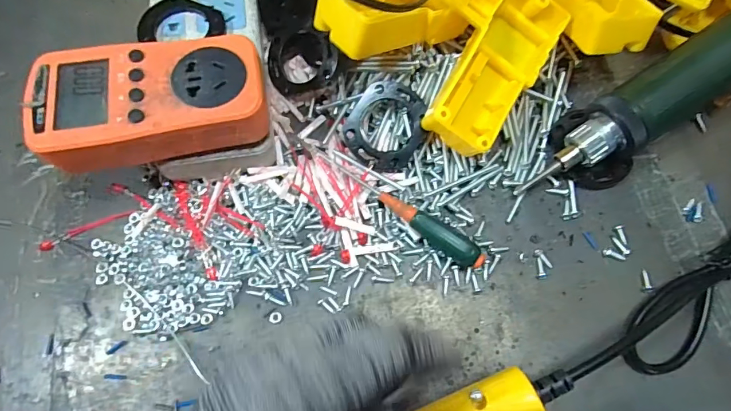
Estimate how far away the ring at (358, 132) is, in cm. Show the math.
Opposite edges: (413, 90), (361, 161)
Physical size ~ 5.9 cm
Size in pixels = sqrt((413 - 361)**2 + (161 - 90)**2) = 88 px
Focal length ~ 440 px
Depth = focal length * physical size / size in pixels = 440 * 5.9 / 88 = 29.5 cm
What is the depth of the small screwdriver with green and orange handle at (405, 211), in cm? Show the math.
Opposite edges: (304, 141), (482, 265)
Physical size ~ 14.2 cm
Size in pixels = sqrt((482 - 304)**2 + (265 - 141)**2) = 217 px
Depth = focal length * physical size / size in pixels = 440 * 14.2 / 217 = 28.8 cm
